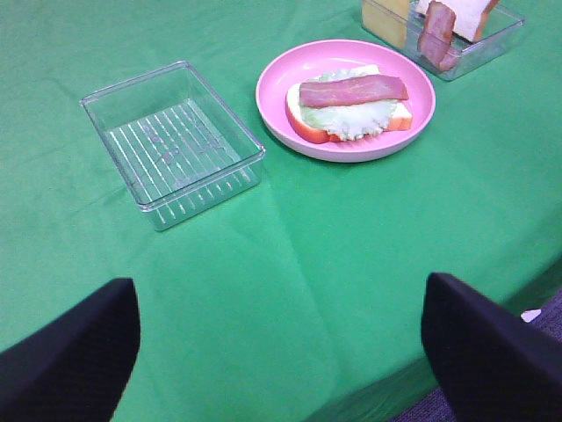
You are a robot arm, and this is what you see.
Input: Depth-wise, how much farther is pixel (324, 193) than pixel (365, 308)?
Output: ~0.080 metres
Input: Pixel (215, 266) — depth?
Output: ~0.402 metres
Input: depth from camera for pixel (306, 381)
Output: ~0.338 metres
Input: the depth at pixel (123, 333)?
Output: ~0.108 metres
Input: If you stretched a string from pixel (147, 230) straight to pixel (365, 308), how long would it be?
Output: ~0.221 metres
